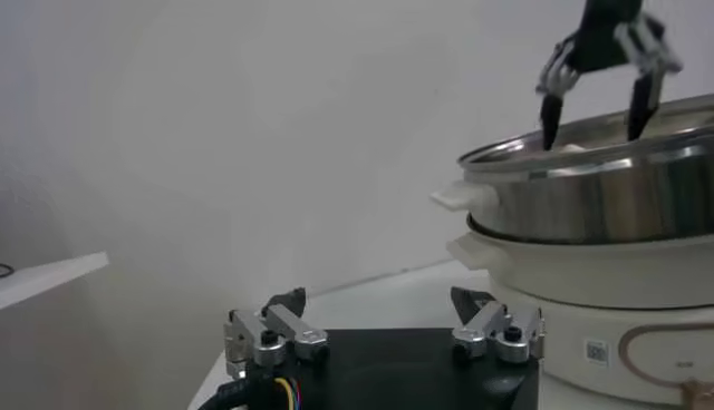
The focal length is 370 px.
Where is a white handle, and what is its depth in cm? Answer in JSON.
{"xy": [466, 195], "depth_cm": 34.8}
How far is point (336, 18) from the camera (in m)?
0.640
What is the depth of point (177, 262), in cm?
70.2
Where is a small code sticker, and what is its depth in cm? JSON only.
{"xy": [596, 347], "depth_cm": 30.0}
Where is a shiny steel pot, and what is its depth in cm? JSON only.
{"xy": [600, 191], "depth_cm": 26.6}
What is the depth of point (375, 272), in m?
0.726
